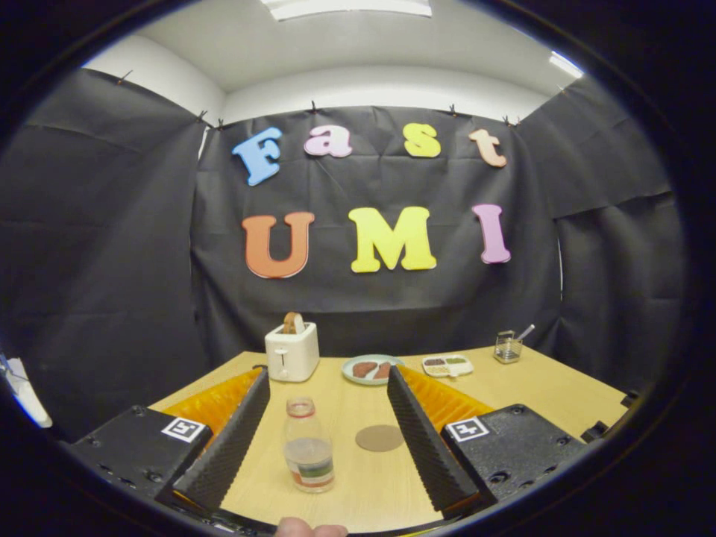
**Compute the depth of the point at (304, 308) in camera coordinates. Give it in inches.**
36.4 inches

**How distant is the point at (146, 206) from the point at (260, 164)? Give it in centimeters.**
58.9 centimeters

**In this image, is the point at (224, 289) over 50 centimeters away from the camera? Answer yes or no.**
yes

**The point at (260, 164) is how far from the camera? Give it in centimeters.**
99.1 centimeters

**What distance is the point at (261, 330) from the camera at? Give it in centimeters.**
91.2 centimeters

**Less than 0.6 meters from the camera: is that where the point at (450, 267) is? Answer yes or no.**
no

